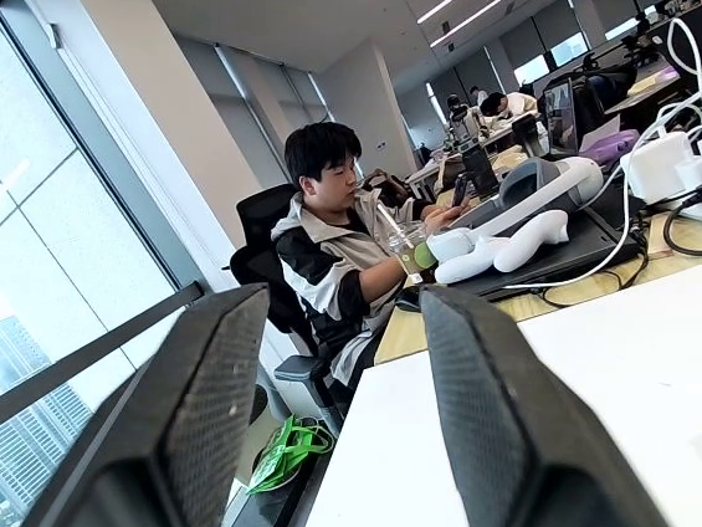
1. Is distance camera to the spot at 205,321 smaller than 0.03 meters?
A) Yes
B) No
B) No
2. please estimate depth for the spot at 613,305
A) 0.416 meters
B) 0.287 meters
A) 0.416 meters
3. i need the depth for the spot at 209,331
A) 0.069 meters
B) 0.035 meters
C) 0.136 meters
A) 0.069 meters
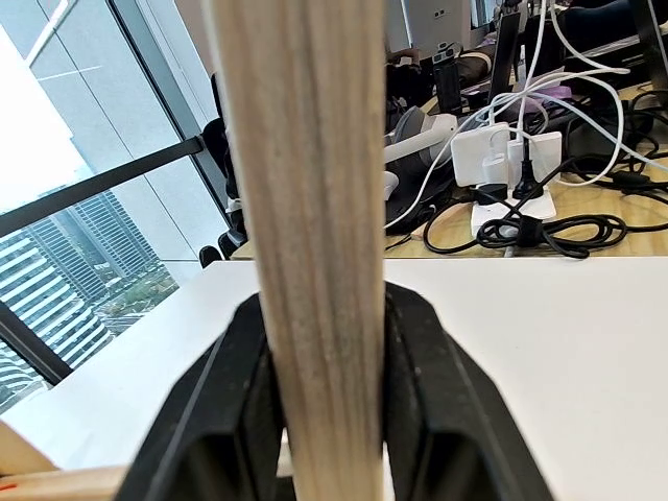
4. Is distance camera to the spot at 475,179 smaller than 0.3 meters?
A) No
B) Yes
A) No
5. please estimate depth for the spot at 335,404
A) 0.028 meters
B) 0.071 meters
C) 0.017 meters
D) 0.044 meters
B) 0.071 meters
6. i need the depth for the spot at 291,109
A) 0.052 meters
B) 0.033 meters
A) 0.052 meters
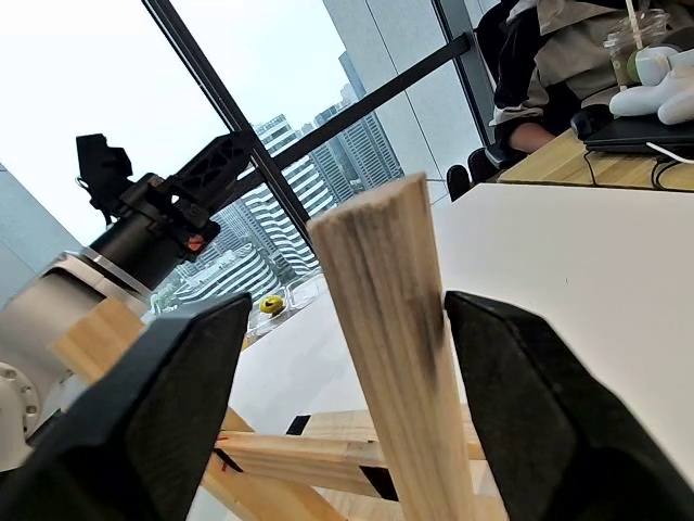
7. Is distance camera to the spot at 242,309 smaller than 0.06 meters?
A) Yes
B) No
B) No
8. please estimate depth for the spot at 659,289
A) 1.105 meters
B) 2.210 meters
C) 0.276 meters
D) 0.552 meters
C) 0.276 meters
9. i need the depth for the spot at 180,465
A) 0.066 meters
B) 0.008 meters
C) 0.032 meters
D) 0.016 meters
A) 0.066 meters
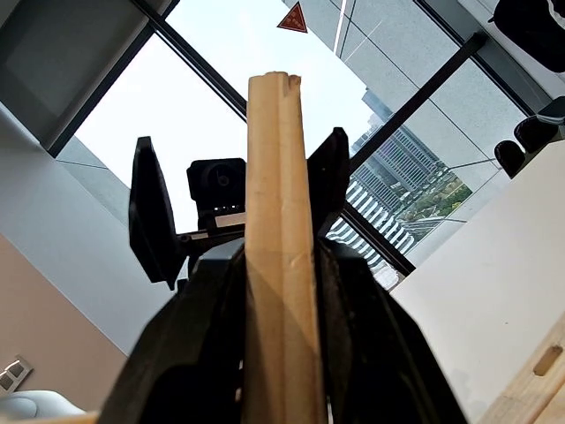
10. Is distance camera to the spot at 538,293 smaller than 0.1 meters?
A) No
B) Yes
A) No
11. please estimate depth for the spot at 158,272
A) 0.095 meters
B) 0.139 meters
B) 0.139 meters
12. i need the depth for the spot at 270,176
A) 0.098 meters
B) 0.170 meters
A) 0.098 meters
